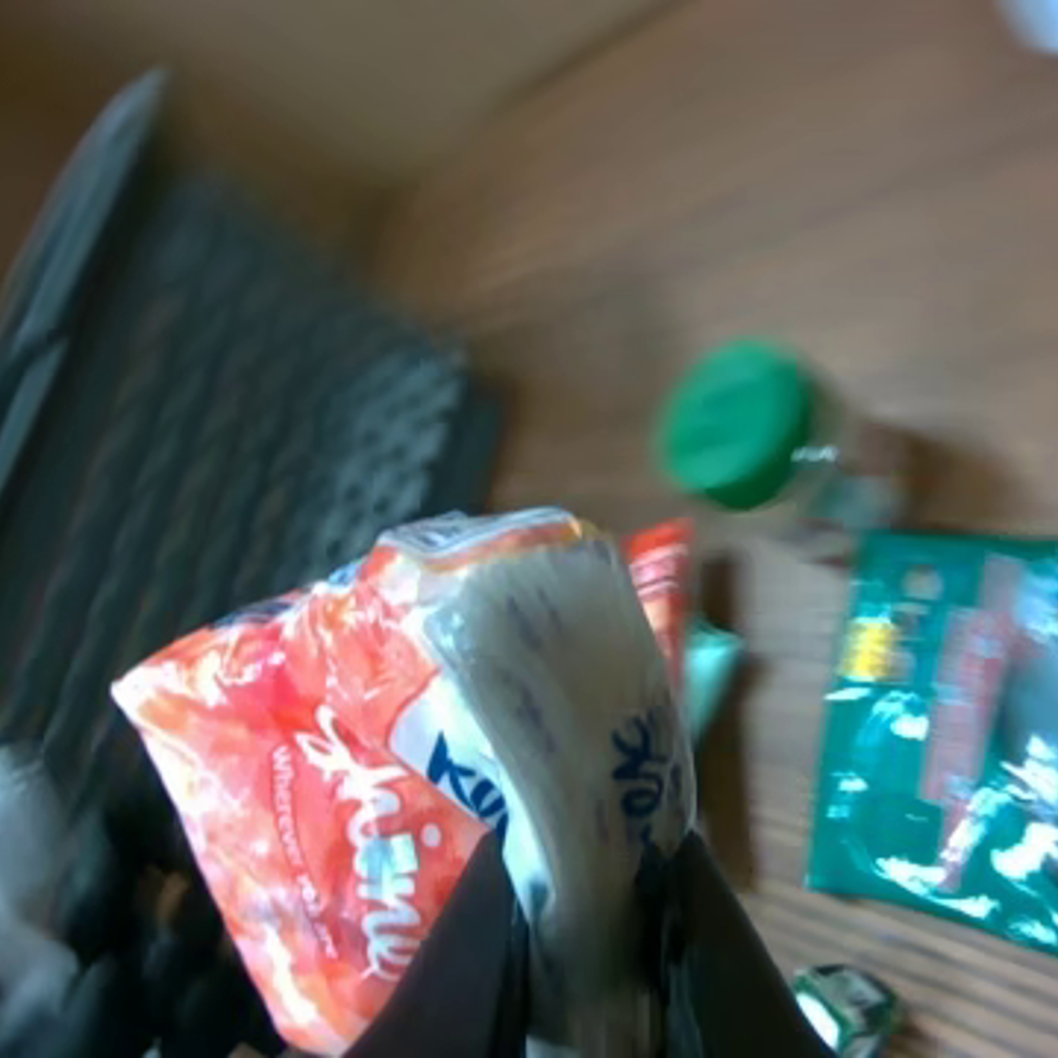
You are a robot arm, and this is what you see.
Operator: Give the depth of the green-lidded jar seen at (768, 451) relative to the camera. In mm, please. Roughly is fine. Number only.
Robot: 343
Operator: Tell me how wide the green-lidded jar seen at (768, 451) is. In mm, please. Roughly is fine. Number only.
Robot: 59
Operator: Work out how long the green-lidded jar seen at (768, 451) is. In mm, please. Roughly is fine. Number only.
Robot: 102
